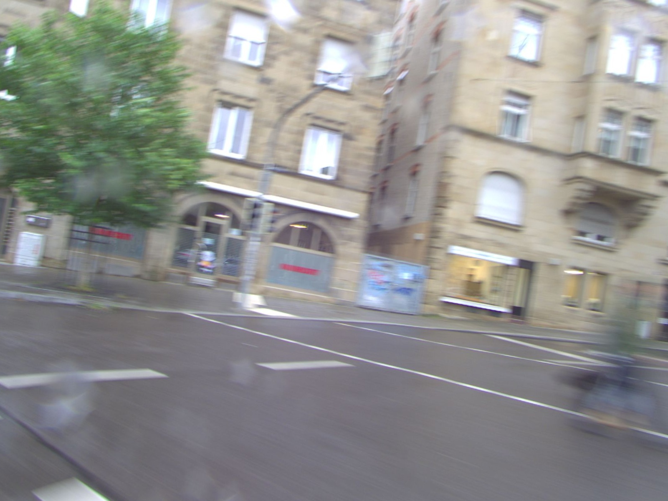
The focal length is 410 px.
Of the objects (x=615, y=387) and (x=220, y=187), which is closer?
(x=615, y=387)

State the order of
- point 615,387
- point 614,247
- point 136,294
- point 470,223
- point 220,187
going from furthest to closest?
1. point 614,247
2. point 470,223
3. point 220,187
4. point 136,294
5. point 615,387

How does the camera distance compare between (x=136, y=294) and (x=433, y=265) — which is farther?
(x=433, y=265)

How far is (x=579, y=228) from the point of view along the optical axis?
18.8 m

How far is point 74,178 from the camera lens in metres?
7.74

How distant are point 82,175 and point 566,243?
18.4m

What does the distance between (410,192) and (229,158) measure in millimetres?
9431

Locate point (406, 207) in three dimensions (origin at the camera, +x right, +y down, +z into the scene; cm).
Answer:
(353, -202, 2069)

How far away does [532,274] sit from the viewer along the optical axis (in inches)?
723

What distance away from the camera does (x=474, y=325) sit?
612 inches

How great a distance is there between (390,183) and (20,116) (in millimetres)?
18232

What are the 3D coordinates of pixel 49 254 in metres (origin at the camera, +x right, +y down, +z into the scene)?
(-9.93, 0.14, 13.79)

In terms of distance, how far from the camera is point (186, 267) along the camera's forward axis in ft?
49.7

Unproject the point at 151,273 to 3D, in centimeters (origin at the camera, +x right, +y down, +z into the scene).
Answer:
(-655, 80, 1441)

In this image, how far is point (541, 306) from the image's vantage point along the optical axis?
18.1 metres

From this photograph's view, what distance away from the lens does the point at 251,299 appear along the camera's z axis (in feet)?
46.1

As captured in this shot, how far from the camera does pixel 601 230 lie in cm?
1907

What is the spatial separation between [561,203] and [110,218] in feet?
57.7

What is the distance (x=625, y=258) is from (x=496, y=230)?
6.42m

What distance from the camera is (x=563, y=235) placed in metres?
18.5

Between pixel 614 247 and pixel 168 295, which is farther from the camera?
pixel 614 247

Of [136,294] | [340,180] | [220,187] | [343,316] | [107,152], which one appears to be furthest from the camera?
[340,180]

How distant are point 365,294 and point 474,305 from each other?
463 cm
